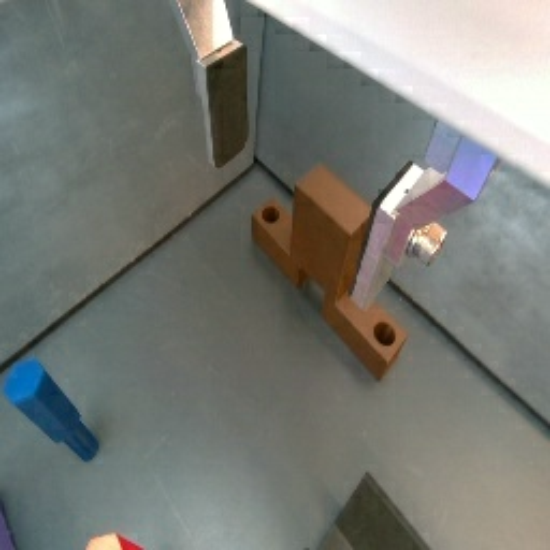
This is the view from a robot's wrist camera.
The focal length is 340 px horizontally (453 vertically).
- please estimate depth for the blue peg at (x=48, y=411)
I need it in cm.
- 21.1 centimetres
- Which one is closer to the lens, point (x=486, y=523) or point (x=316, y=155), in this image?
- point (x=486, y=523)
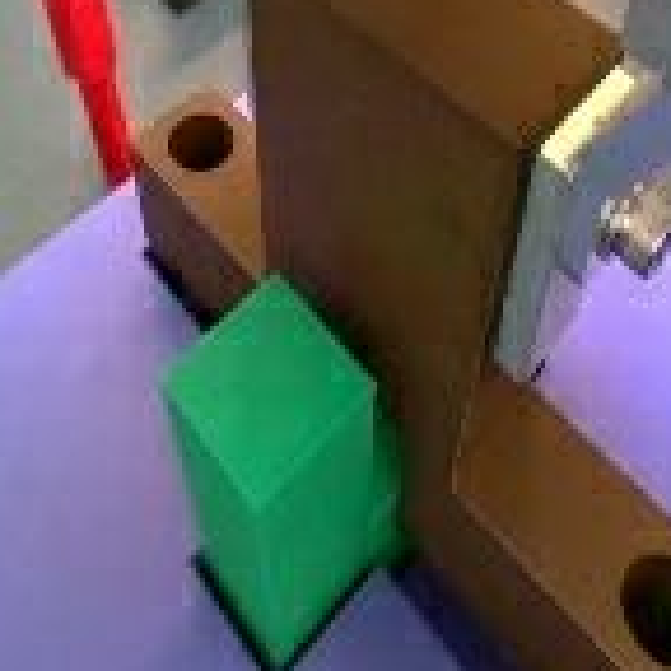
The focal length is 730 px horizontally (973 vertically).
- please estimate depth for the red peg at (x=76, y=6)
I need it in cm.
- 26.2 centimetres
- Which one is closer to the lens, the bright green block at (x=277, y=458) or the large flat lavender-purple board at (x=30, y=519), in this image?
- the bright green block
